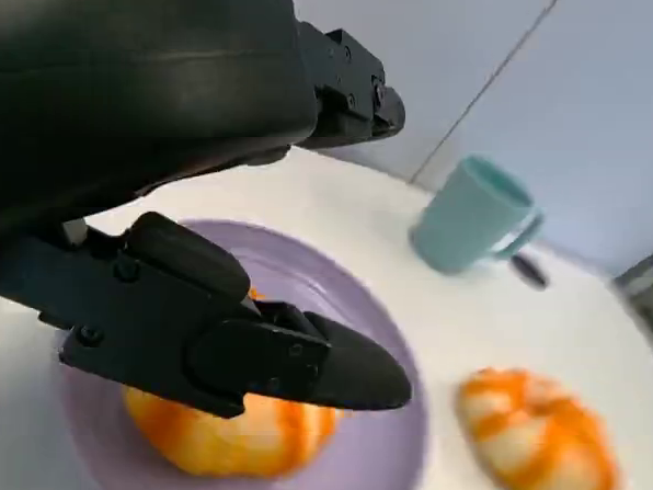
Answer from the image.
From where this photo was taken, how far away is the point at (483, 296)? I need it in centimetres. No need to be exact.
40
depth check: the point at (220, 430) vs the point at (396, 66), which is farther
point at (396, 66)
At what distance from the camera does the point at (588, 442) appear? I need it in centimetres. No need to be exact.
25
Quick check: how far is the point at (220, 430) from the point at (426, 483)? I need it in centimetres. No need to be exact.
14
